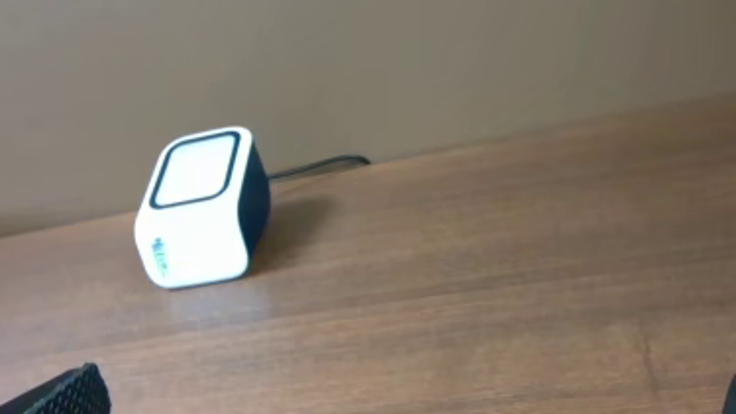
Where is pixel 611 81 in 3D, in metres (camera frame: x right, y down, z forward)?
(0.231, -0.119, 0.582)

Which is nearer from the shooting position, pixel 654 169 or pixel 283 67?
pixel 654 169

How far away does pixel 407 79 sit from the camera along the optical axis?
1.992 feet

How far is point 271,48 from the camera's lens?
0.607m

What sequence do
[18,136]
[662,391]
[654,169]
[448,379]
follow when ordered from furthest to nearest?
1. [18,136]
2. [654,169]
3. [448,379]
4. [662,391]

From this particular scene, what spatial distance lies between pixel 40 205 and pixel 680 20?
69.2 cm

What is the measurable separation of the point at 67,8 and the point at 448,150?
388 millimetres

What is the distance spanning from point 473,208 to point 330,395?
0.678ft

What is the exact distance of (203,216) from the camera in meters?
0.504

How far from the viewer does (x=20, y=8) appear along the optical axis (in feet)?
2.025

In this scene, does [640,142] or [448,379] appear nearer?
[448,379]

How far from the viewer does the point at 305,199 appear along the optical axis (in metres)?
0.622

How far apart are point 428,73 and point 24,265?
17.63 inches

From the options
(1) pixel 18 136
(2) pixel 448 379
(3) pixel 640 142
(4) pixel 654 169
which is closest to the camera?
(2) pixel 448 379

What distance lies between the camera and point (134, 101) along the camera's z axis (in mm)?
654

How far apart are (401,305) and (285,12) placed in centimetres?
30.7

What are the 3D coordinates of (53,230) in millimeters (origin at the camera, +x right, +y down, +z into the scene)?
(-346, 25, 732)

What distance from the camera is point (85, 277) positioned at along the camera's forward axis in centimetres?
60.5

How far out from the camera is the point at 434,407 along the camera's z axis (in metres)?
0.348

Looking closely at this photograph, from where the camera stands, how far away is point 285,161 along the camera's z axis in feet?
2.201

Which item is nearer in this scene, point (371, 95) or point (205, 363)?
point (205, 363)

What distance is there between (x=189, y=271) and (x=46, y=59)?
0.289m

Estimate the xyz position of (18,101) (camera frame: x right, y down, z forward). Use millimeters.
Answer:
(-356, -110, 670)
